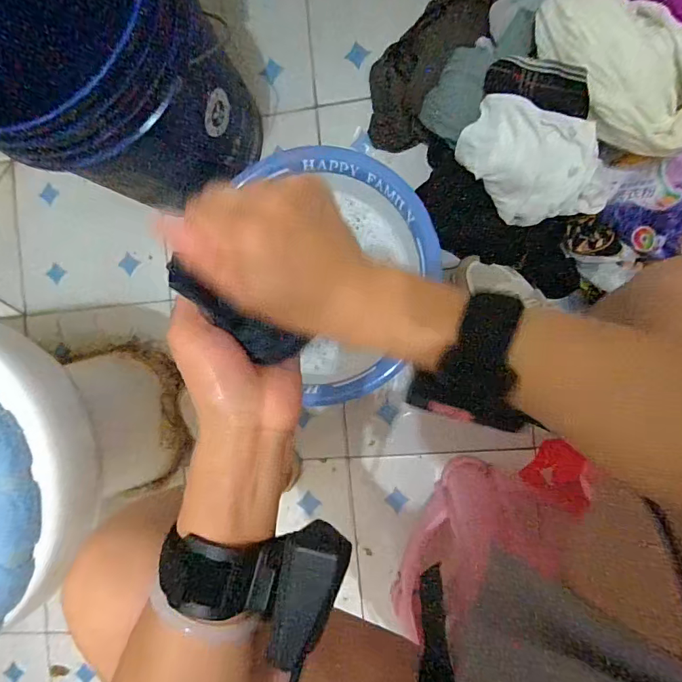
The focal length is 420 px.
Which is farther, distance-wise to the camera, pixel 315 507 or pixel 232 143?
pixel 315 507

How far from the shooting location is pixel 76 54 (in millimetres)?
478

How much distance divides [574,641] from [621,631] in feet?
0.120

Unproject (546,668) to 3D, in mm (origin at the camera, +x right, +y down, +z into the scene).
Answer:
(148, 236, 305)

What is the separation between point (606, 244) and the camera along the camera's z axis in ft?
1.878

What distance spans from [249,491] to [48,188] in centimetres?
85.5

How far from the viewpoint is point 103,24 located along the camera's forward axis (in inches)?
18.91

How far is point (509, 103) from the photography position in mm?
477

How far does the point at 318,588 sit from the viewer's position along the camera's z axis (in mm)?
215

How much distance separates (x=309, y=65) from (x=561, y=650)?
0.834 meters

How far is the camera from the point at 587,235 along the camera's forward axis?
589 mm

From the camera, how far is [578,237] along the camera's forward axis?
597mm

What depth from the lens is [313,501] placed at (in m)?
0.735

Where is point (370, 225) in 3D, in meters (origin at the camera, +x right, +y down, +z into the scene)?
(0.046, -0.182, 0.665)

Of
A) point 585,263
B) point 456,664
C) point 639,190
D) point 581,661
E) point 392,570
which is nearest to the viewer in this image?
point 581,661

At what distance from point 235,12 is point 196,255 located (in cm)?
74.1

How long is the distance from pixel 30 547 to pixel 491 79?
2.229ft

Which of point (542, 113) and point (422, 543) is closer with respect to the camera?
point (542, 113)

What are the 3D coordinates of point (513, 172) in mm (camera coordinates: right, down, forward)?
(203, -199, 500)

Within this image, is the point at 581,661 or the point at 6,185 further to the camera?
the point at 6,185

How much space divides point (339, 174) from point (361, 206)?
0.061m

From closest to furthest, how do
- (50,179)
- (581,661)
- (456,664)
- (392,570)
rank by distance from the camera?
(581,661), (456,664), (392,570), (50,179)

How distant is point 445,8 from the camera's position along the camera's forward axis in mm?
609
